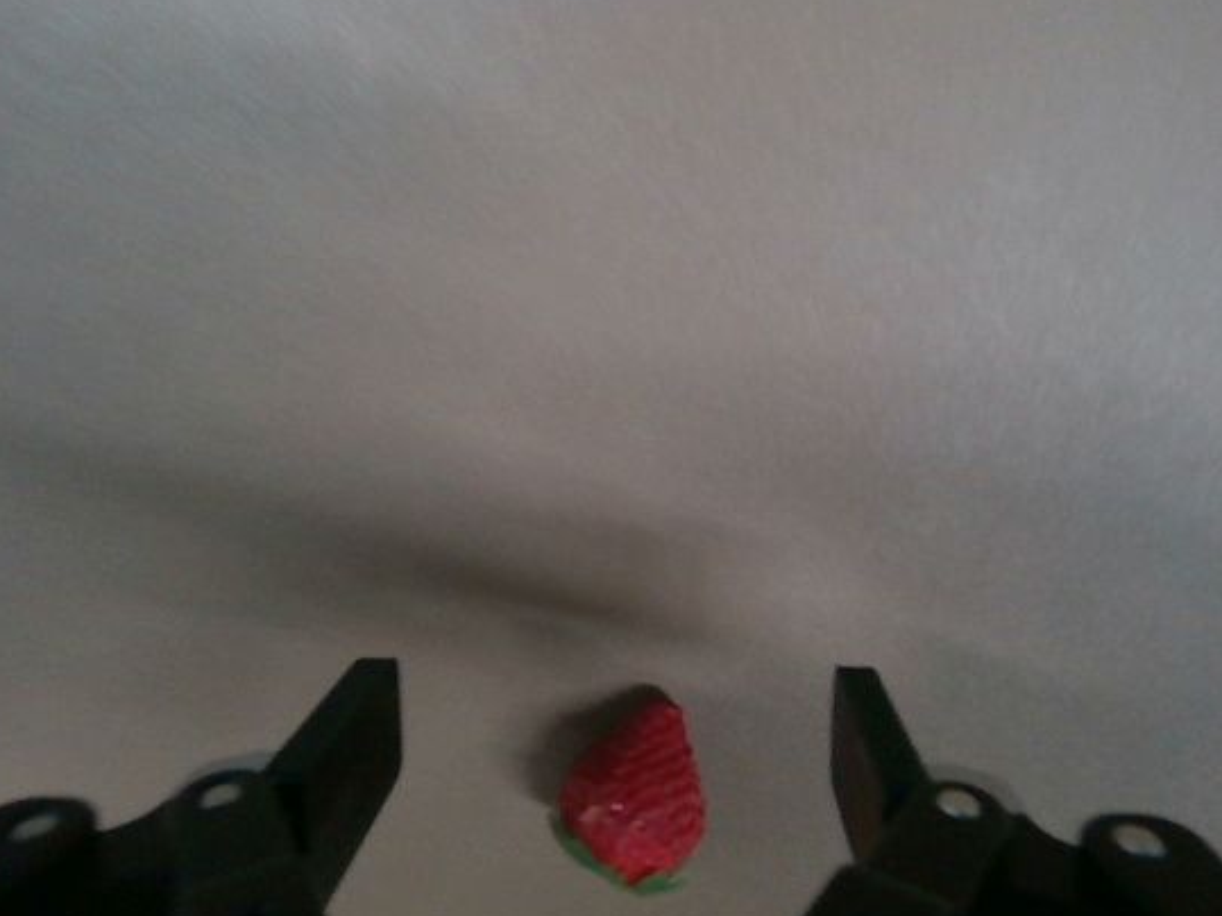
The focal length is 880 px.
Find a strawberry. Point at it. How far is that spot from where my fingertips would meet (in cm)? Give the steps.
Where the fingertips would meet: pixel (616, 727), depth ≈ 16.4 cm
Strawberry: pixel (631, 799), depth ≈ 18.4 cm
Forward = object depth - fingertip depth = 18.4 - 16.4 = 2.0 cm
Right of the fingertips ≈ 0.2 cm
Down from the fingertips ≈ 2.3 cm
Total distance = √(forward² + right² + down²) = √(2.0² + 0.2² + 2.3²) = 3.1 cm
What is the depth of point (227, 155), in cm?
17.0
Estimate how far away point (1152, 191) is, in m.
0.175
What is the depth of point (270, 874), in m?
0.087
